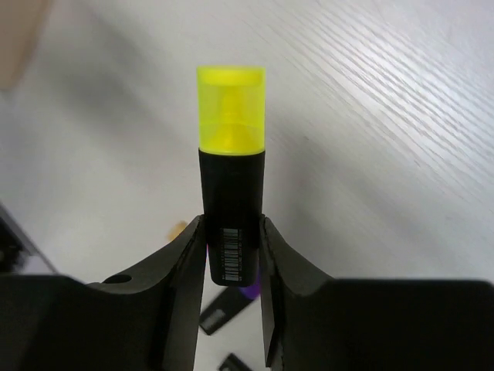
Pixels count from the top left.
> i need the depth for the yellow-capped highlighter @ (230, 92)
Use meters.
0.103 metres
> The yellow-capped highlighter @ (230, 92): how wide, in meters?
0.024 metres
